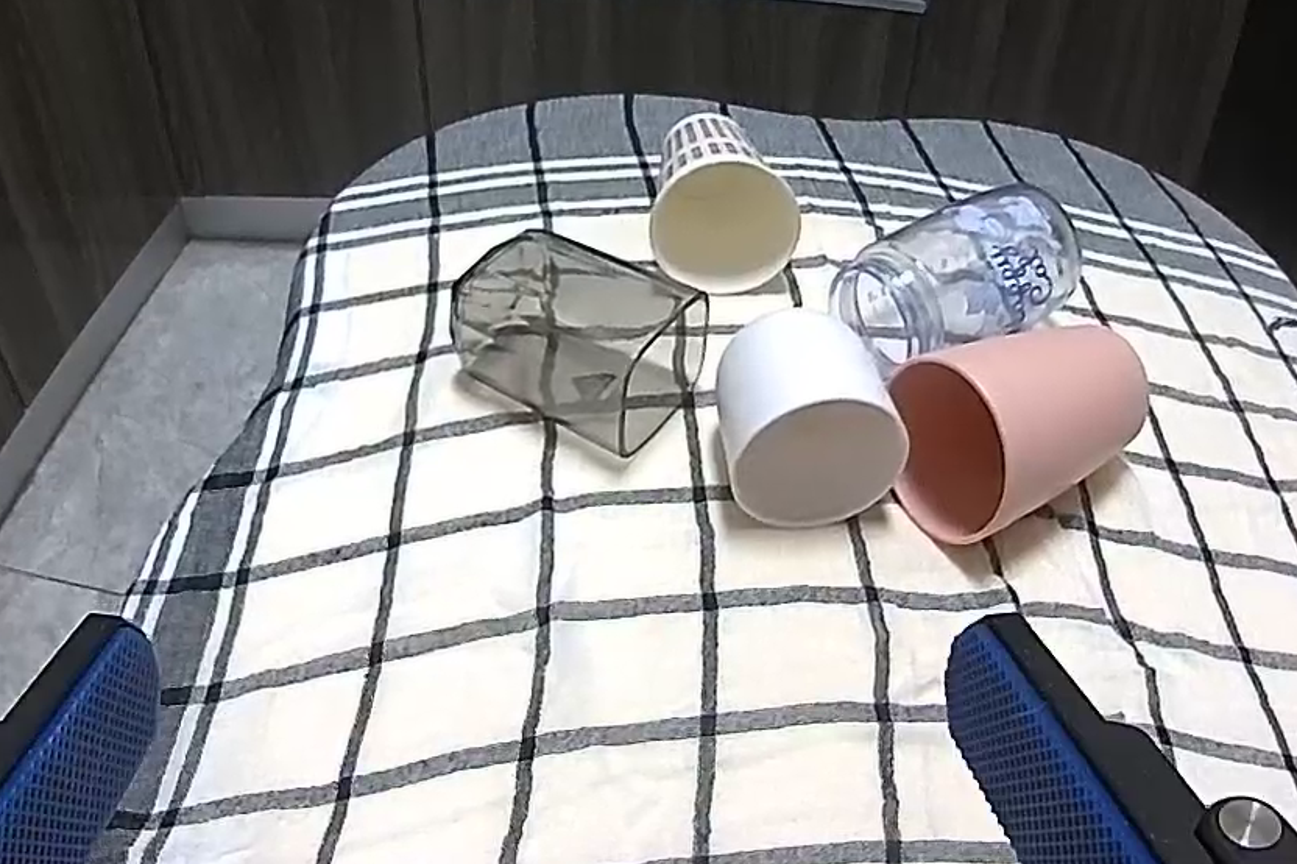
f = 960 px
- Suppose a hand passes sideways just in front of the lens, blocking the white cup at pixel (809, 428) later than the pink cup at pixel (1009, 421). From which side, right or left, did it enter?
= right
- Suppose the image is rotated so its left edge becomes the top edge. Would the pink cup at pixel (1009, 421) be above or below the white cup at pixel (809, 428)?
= below
